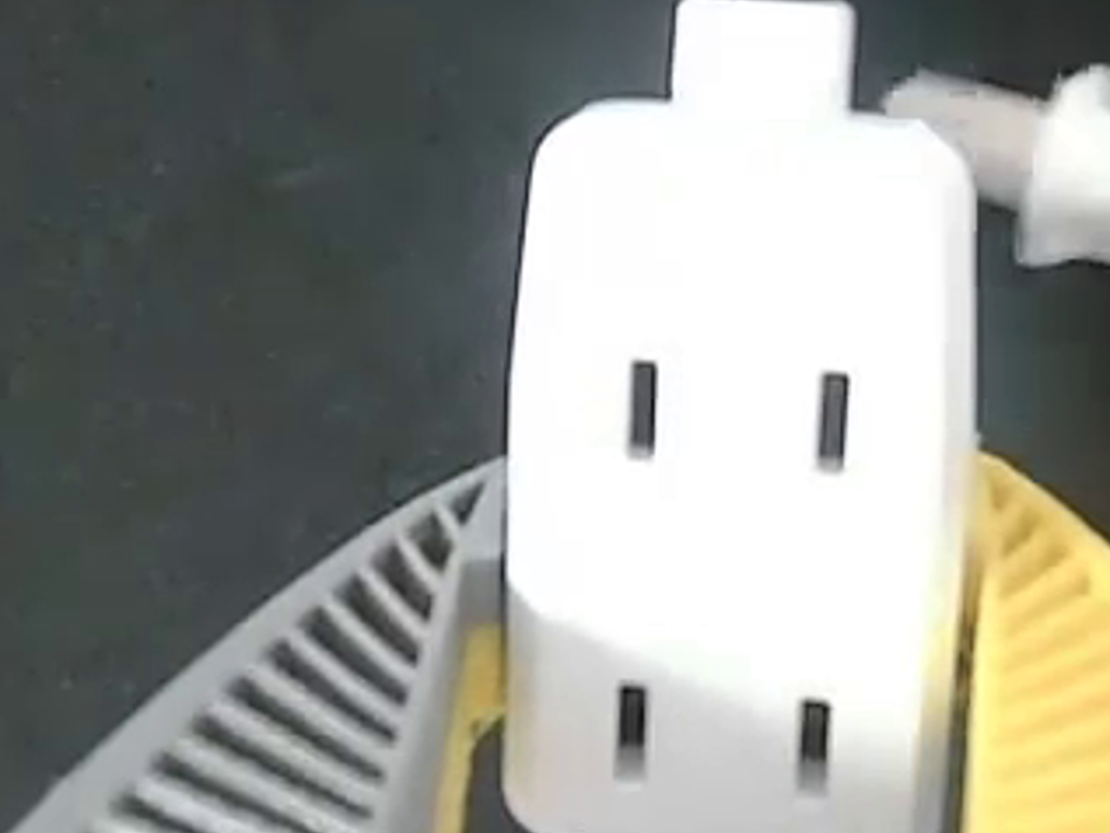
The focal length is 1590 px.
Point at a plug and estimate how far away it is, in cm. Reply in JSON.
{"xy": [747, 271], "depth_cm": 11.1}
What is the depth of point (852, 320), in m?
0.110
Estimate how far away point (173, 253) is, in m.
0.196
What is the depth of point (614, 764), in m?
0.113
